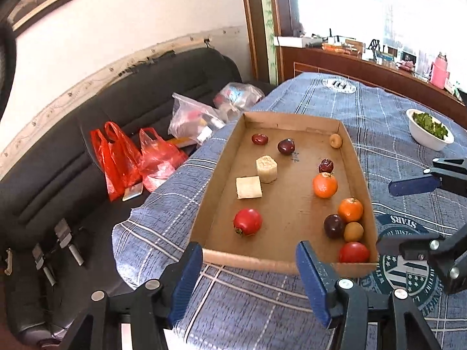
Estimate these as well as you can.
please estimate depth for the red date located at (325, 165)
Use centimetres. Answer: The camera sees the red date located at (325, 165) at a depth of 28.7 cm.
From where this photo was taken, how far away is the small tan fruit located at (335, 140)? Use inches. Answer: Seen from the camera, the small tan fruit located at (335, 140) lies at a depth of 13.0 in.
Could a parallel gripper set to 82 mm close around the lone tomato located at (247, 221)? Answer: Yep.
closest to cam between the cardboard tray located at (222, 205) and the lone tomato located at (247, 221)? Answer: Measured from the camera, the closer of the cardboard tray located at (222, 205) and the lone tomato located at (247, 221) is the lone tomato.
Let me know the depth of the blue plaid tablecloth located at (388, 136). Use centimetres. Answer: The depth of the blue plaid tablecloth located at (388, 136) is 34.2 cm.
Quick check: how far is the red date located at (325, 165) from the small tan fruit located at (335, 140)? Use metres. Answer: The direct distance between the red date located at (325, 165) and the small tan fruit located at (335, 140) works out to 0.081 m.
